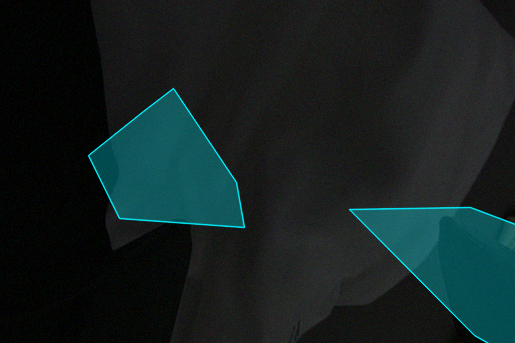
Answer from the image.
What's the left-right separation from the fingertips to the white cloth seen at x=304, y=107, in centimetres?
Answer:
left 0.4 cm
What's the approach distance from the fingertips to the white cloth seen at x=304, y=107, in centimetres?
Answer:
about 5.5 cm
